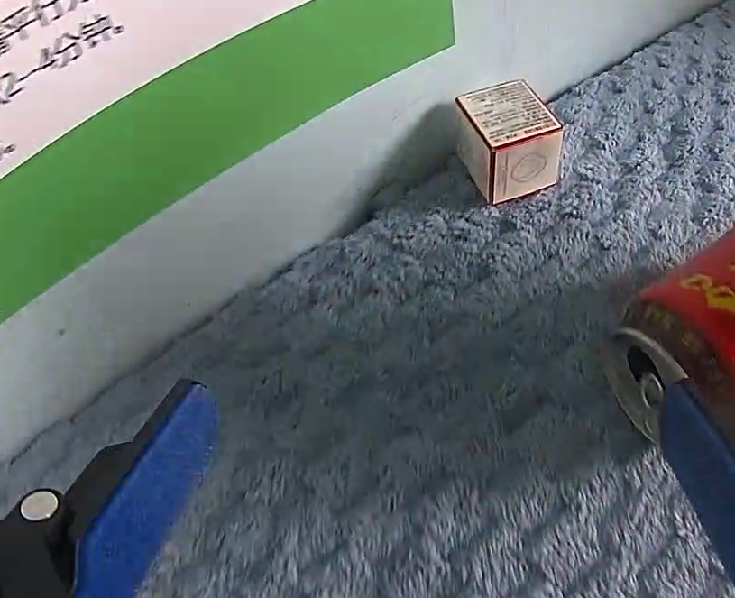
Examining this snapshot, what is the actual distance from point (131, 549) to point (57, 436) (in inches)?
9.65

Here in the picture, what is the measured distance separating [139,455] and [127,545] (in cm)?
1.6

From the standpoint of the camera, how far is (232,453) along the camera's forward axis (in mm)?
289

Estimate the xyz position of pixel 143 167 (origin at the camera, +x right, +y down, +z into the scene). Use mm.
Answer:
(-92, -51, 209)

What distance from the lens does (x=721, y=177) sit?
0.987 feet

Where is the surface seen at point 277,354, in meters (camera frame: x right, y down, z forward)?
(-0.052, 0.032, 0.316)

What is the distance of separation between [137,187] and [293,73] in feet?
0.266

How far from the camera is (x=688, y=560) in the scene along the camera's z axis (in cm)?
21.4

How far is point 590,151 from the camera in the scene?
325mm

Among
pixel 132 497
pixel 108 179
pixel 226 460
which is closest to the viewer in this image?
pixel 132 497

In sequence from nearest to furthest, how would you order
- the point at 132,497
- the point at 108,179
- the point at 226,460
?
1. the point at 132,497
2. the point at 108,179
3. the point at 226,460

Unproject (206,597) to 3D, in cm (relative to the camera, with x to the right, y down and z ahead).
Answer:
(-8.6, 15.3, 24.7)

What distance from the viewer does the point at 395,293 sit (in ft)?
1.059

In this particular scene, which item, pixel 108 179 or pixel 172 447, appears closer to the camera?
pixel 172 447

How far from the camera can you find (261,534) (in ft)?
0.863

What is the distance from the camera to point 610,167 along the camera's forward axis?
12.47 inches

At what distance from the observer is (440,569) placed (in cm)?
24.0

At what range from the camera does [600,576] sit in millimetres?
222

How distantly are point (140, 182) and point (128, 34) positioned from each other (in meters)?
0.063

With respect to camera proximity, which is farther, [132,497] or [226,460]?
[226,460]

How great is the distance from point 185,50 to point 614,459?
0.870 ft

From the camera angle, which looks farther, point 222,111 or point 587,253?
point 587,253

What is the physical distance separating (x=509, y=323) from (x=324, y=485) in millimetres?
133
